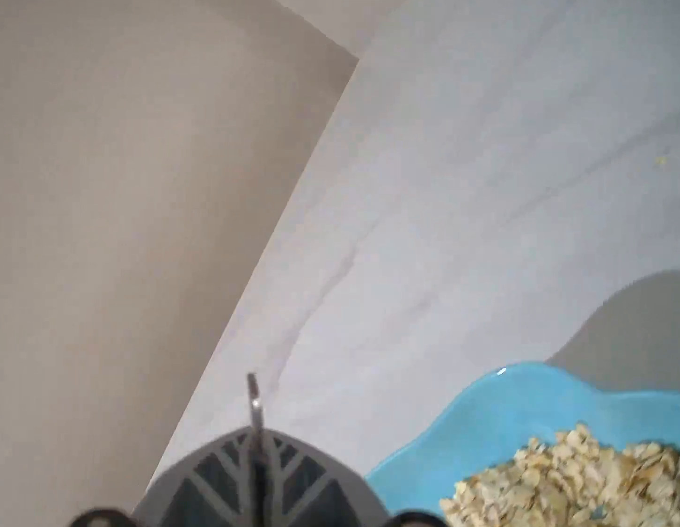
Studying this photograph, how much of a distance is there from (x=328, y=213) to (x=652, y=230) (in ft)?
1.49

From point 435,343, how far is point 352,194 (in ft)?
1.08

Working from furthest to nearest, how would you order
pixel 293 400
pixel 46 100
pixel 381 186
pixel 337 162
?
pixel 46 100
pixel 337 162
pixel 381 186
pixel 293 400

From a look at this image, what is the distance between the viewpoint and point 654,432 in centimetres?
15.3

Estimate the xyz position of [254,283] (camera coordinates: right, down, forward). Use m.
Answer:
(-0.144, 0.032, 0.777)

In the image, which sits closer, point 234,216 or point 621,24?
point 621,24

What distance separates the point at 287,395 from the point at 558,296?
0.29 metres

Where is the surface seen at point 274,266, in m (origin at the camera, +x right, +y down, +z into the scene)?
(-0.101, 0.001, 0.728)

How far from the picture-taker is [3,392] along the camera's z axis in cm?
72.6

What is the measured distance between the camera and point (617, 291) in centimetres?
22.6

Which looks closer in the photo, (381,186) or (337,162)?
(381,186)

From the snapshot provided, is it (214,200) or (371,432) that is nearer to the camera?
(371,432)

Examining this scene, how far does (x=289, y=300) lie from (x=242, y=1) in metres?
0.76

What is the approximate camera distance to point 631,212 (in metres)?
0.24

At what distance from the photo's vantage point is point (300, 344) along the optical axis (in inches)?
19.73

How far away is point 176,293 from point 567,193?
77.4cm

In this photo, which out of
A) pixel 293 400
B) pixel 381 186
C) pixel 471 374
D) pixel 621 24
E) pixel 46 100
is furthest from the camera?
pixel 46 100

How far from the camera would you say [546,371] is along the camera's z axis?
0.18 metres

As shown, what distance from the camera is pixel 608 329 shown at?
21.9cm

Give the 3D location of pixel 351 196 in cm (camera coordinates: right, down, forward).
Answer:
(1.7, -8.9, 61.1)

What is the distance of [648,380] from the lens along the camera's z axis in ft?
0.62

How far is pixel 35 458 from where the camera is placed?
2.433ft

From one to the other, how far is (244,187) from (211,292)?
0.778 feet
